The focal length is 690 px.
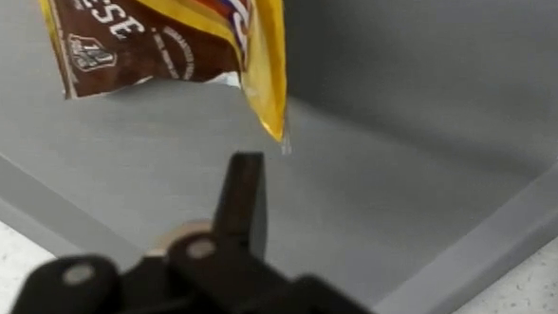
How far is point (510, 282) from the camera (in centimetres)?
35.0

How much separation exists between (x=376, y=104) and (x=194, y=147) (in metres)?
0.09

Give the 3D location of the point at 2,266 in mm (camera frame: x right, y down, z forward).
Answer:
(-144, 56, 377)

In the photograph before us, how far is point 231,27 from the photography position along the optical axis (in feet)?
0.84

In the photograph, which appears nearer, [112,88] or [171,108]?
[112,88]

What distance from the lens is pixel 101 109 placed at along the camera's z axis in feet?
1.04

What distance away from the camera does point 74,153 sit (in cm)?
33.1

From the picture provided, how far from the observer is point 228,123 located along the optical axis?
31.4cm

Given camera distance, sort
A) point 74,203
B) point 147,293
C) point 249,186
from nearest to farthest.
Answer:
1. point 147,293
2. point 249,186
3. point 74,203

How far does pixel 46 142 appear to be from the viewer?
0.33 m

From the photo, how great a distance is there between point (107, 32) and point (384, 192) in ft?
0.48

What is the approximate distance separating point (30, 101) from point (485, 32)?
20.2 centimetres

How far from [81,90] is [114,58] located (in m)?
0.03

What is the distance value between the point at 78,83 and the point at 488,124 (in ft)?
0.57

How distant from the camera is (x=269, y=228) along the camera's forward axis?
343 millimetres

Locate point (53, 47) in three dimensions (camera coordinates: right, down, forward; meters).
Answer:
(-0.089, -0.044, 0.278)

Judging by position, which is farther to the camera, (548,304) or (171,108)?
(548,304)

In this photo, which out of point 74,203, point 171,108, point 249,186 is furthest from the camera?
point 74,203

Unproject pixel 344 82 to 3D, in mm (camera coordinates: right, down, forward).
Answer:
(28, -33, 297)

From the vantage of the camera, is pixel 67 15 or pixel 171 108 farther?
pixel 171 108

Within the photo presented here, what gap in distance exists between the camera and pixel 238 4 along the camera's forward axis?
239 millimetres

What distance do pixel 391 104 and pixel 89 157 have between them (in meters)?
0.14

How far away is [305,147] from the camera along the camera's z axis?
0.32 metres
